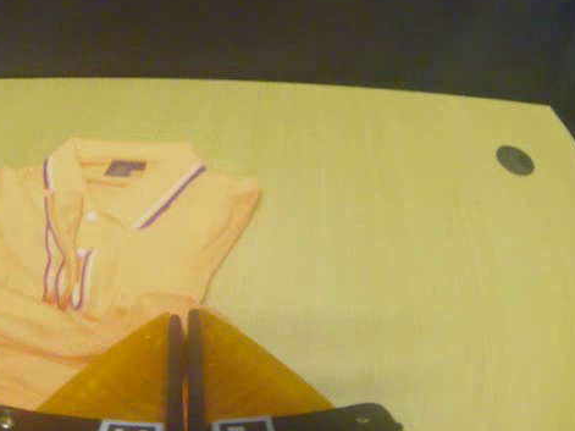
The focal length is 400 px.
Q: So how far away from us is the spot at x=463, y=126 in this picture?
A: ~46.5 cm
Q: the depth at the spot at x=309, y=115?
A: ~47.2 cm
Q: Find the distance between the spot at x=349, y=230 and the camera.
A: ~35.1 cm
